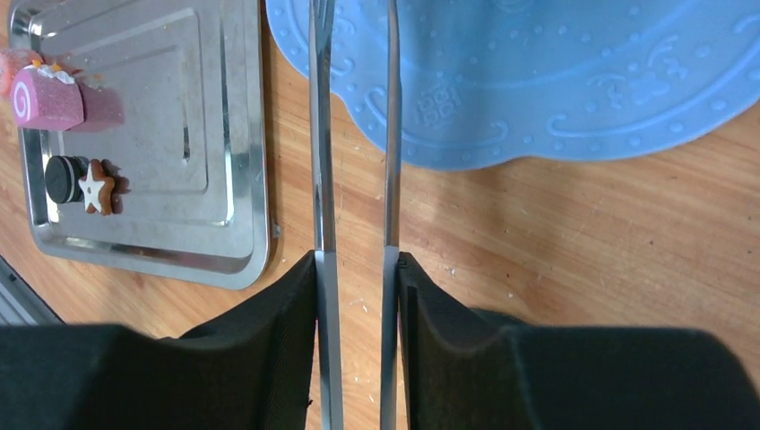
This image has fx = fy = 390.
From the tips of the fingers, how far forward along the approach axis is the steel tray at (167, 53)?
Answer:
About 19.6cm
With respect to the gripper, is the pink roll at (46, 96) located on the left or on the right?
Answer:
Left
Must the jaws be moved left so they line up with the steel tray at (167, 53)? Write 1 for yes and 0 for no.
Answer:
1
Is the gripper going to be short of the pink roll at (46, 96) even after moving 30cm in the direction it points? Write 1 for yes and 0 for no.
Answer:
0
